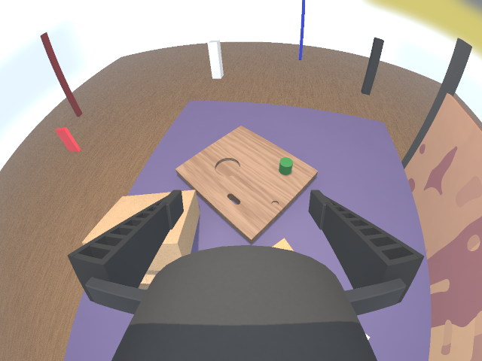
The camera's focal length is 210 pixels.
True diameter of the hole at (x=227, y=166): 4.4 cm
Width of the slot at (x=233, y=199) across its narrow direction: 0.9 cm
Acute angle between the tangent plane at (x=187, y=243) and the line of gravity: 0 deg
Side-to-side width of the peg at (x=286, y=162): 2.2 cm
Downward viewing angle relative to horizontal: 51 deg
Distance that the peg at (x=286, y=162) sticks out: 2.0 cm
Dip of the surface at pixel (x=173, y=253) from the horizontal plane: 61 deg
